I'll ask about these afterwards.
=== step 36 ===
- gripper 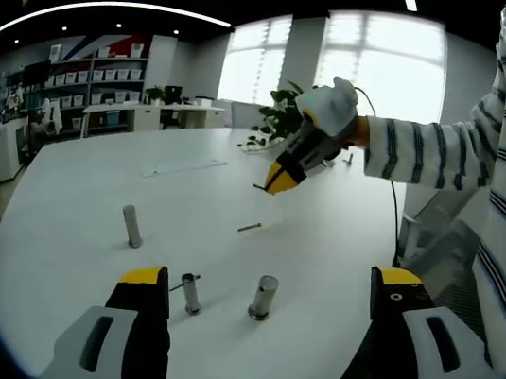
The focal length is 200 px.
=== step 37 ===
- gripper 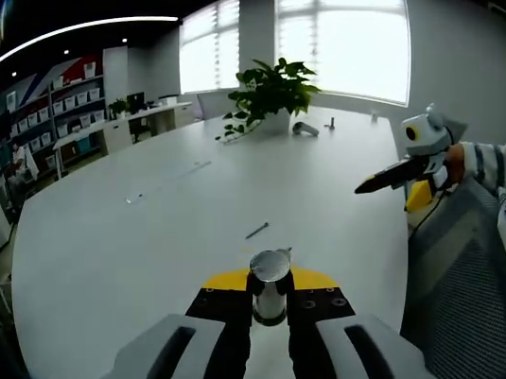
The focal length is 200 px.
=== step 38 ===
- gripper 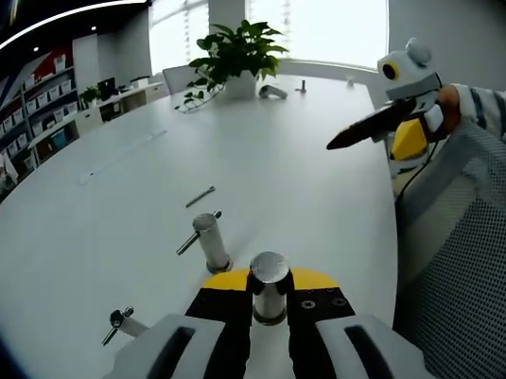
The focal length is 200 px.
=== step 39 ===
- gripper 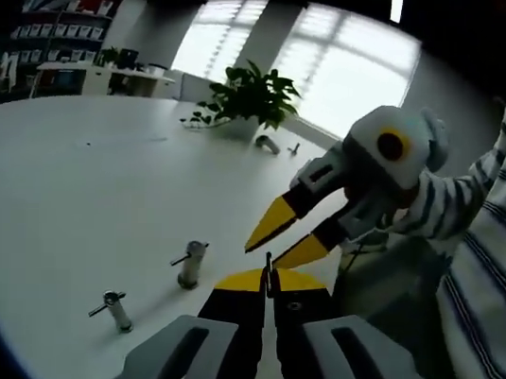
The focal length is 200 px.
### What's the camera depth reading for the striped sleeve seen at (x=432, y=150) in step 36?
0.204 m.

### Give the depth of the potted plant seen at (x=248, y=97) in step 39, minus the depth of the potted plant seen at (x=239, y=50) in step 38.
0.137 m.

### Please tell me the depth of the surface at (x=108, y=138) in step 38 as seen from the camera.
0.571 m.

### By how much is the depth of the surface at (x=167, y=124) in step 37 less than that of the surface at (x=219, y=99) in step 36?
1.033 m.

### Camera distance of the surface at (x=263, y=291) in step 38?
0.095 m.

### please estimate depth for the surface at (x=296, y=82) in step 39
2.332 m.

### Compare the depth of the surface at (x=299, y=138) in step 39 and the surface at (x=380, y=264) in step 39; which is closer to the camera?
The surface at (x=380, y=264) in step 39.

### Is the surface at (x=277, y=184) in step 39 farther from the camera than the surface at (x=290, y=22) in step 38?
No.

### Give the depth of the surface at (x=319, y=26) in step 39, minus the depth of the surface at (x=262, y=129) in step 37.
0.998 m.

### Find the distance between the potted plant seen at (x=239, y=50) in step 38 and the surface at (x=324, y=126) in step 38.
0.503 m.

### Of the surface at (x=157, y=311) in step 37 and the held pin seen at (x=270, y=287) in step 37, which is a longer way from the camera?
The surface at (x=157, y=311) in step 37.

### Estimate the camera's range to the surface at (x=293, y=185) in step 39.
0.163 m.

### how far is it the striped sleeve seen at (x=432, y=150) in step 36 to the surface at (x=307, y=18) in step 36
3.329 m.

